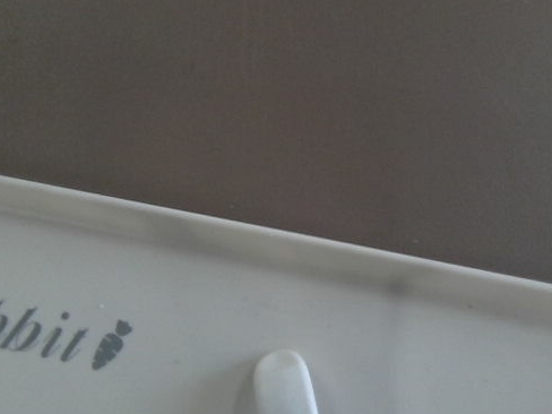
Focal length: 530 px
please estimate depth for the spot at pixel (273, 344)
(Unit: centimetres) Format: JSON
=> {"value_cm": 16.9}
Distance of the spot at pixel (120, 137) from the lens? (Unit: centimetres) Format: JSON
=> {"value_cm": 19.2}
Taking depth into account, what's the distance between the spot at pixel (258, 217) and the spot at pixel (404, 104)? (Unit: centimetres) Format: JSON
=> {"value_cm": 6.7}
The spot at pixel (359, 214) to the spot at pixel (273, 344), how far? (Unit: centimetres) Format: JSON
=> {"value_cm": 5.3}
